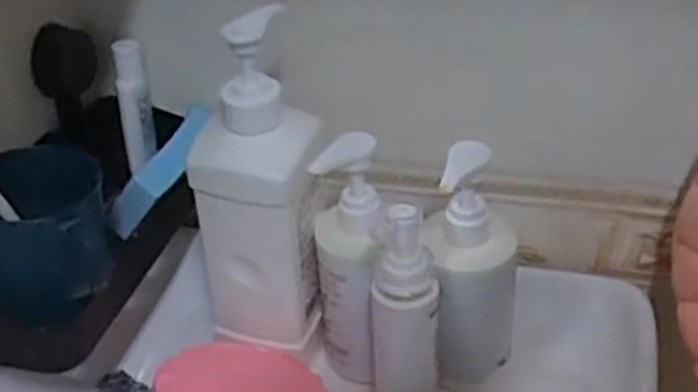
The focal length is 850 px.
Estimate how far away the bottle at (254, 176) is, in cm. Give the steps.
Edges: (258, 7), (254, 343)
Physical size ≈ 23.6 cm
Size in the image = √((258 − 254)² + (343 − 7)²) = 336 px
Distance from the camera = focal length × physical size ÷ size in the image = 850 × 23.6 ÷ 336 = 59.7 cm
